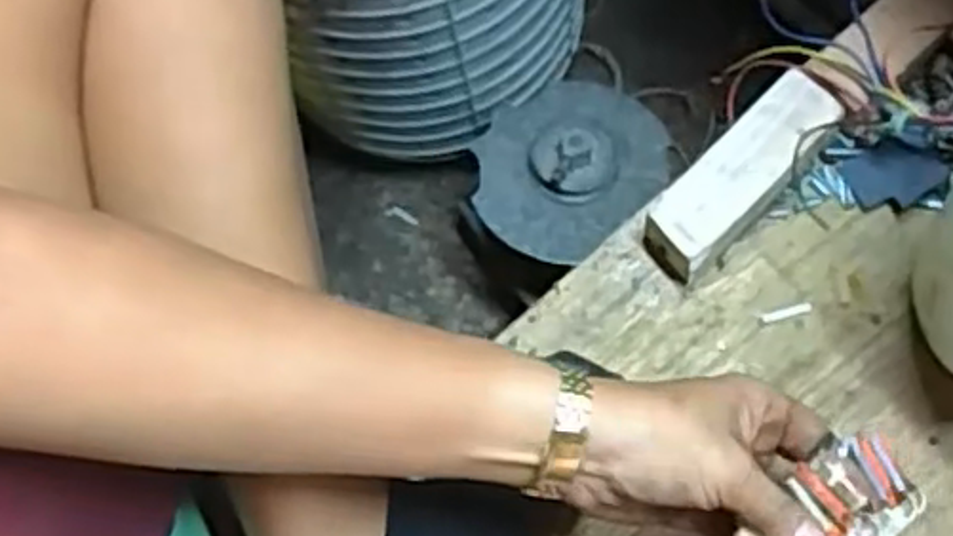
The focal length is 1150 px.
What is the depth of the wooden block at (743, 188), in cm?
63.9
